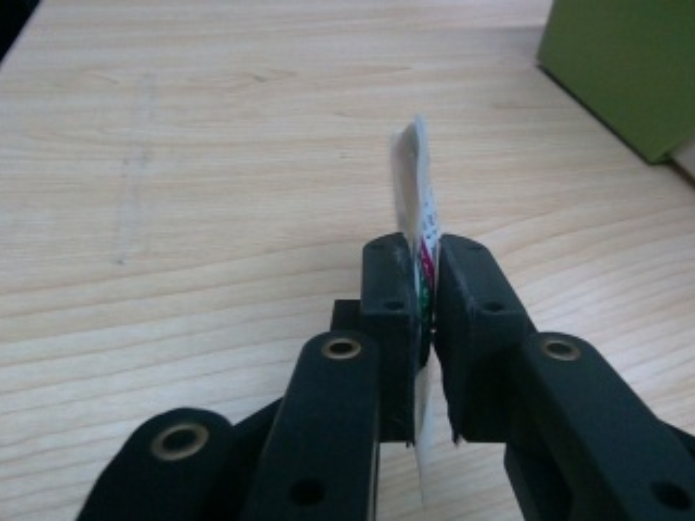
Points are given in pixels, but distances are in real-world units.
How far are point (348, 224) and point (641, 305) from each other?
11.7 cm

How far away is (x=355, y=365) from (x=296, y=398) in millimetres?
10

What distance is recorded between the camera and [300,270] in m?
0.18

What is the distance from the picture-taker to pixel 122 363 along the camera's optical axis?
15.0 cm

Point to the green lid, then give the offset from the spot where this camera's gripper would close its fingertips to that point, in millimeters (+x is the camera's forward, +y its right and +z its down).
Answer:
(667, 66), offset (96, 132, -98)

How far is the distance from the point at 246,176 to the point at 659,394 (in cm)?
18.1

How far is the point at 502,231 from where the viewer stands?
0.20m

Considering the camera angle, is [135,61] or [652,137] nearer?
[652,137]

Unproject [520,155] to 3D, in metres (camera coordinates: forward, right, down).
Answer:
(0.234, 0.088, -0.053)

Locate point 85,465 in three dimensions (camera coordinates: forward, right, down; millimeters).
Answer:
(129, -69, 55)

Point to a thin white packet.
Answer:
(415, 172)

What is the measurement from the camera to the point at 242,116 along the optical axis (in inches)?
9.90

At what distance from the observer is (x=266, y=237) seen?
190 millimetres

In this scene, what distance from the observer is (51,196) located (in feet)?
0.67

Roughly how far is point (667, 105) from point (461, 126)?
0.10m

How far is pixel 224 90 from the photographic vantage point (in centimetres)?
27.0

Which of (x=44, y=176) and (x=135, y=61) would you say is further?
(x=135, y=61)

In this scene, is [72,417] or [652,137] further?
[652,137]

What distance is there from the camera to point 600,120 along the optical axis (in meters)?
0.26
